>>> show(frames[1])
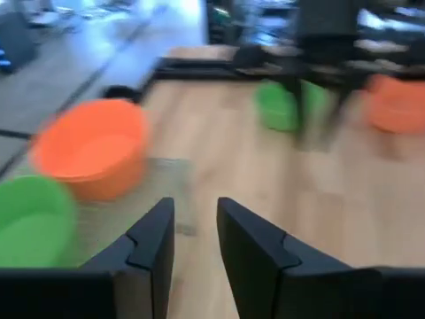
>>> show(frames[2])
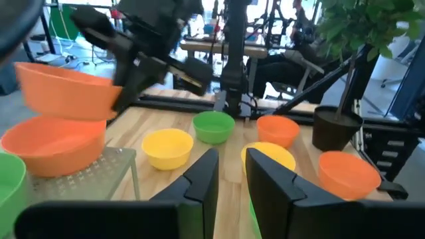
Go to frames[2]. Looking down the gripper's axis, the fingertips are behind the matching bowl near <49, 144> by 18.1 centimeters.
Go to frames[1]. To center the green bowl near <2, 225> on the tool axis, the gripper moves 16.7 centimeters left and 8.9 centimeters down.
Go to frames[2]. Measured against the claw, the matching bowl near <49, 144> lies left.
